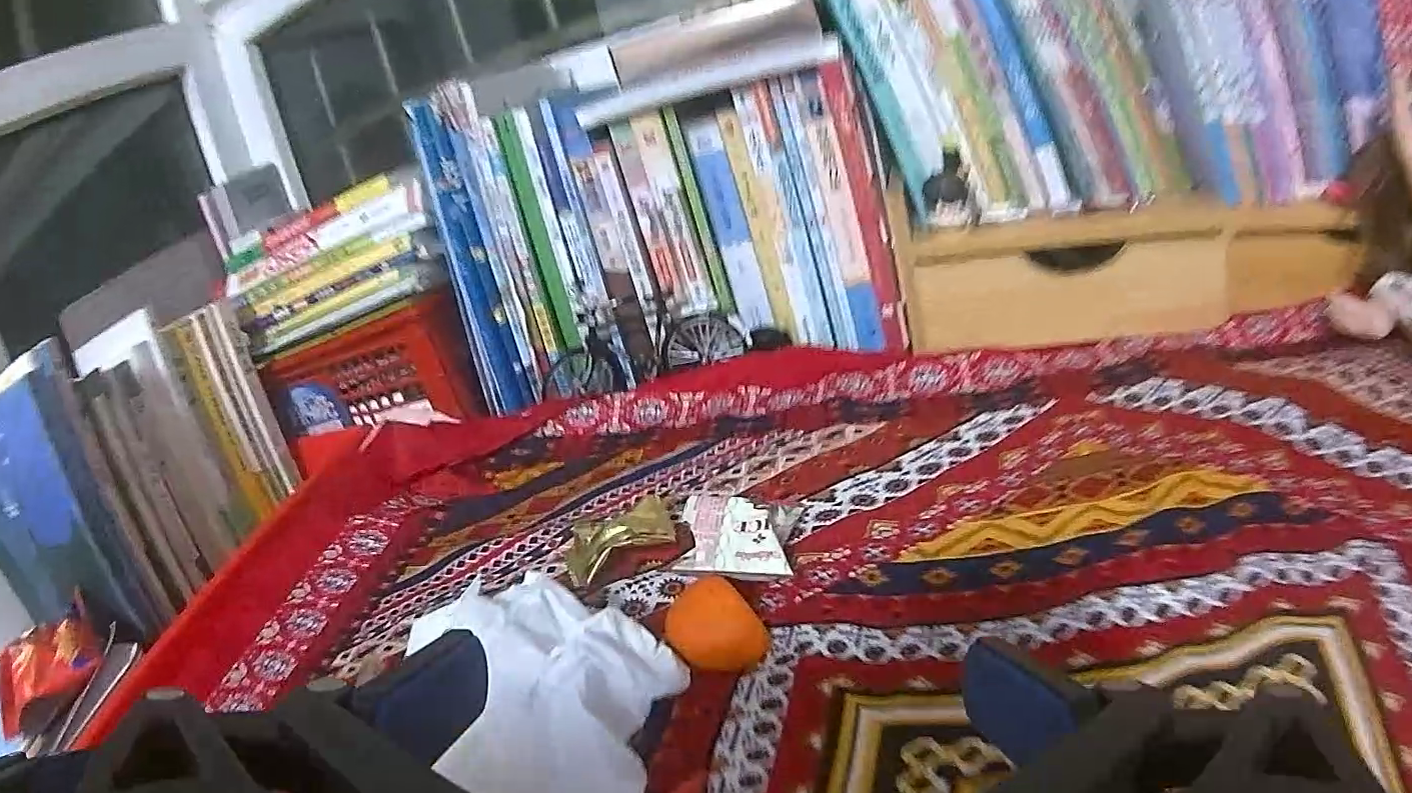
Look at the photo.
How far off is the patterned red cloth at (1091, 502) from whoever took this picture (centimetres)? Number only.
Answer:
35.2
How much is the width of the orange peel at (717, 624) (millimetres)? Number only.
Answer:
51
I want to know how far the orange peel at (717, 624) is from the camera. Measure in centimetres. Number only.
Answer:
32.6
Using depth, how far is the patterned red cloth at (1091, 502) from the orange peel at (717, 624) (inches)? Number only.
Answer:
7.8
